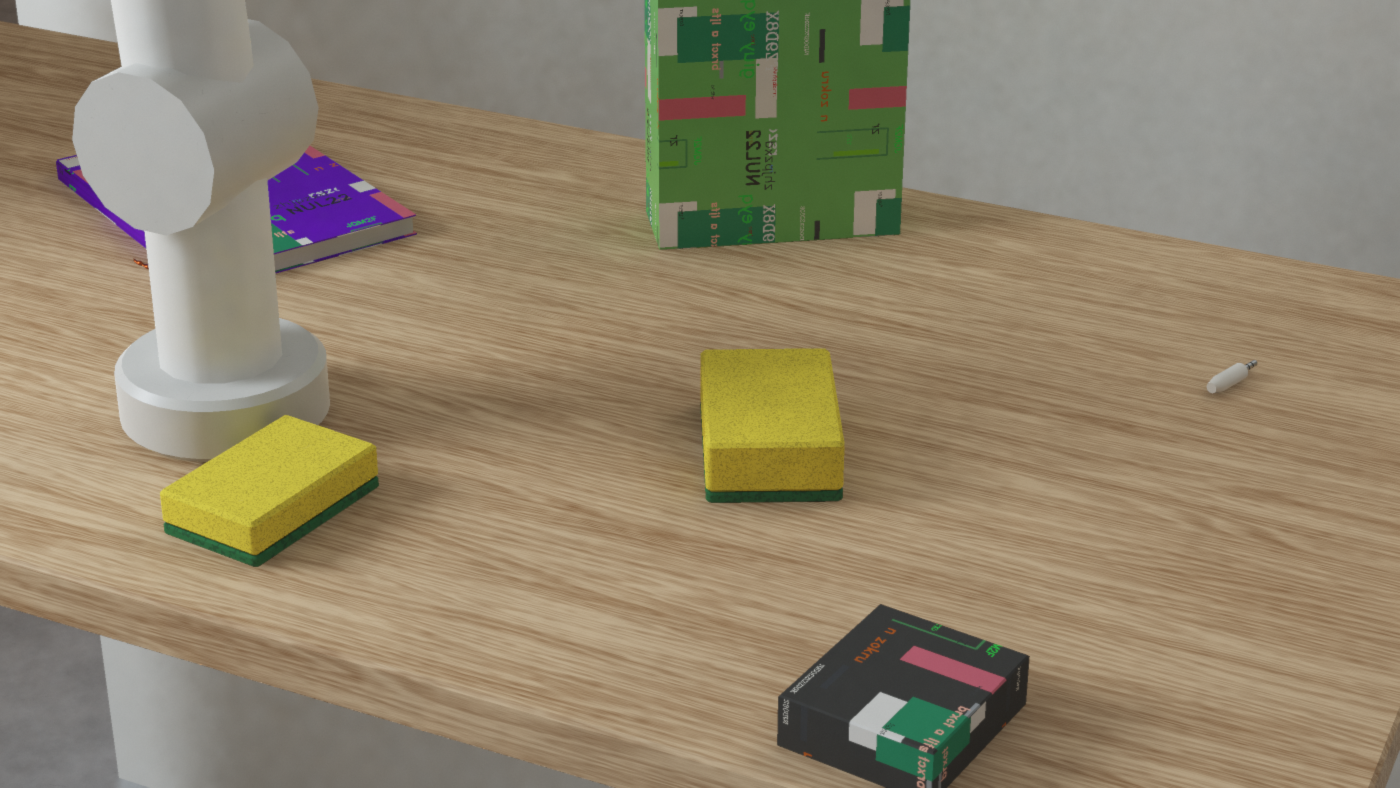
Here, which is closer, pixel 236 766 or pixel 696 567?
pixel 696 567

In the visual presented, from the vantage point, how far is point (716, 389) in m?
1.251

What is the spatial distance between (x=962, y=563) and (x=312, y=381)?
347 mm

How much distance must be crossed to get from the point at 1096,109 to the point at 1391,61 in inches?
7.98

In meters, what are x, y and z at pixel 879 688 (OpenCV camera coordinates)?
(0.075, 0.123, 1.030)

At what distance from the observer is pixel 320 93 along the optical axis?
5.600 feet

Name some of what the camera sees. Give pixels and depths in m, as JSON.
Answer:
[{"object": "sponge", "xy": [770, 426], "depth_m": 1.216}, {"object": "box", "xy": [903, 701], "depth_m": 1.022}]

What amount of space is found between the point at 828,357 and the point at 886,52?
0.244 m

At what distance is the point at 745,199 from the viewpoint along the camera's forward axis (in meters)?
1.472

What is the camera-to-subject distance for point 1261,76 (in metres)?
1.634

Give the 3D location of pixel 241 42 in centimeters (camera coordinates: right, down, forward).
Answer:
(-22.1, -16.9, 119.0)

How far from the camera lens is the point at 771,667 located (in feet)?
3.577

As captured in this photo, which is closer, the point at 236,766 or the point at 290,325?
the point at 290,325

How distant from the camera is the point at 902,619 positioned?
1.077 m

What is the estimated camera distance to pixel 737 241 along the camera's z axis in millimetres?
1484

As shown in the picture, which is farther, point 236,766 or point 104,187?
point 236,766

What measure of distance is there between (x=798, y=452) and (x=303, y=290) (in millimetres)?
368

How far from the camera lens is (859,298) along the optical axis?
142.1cm
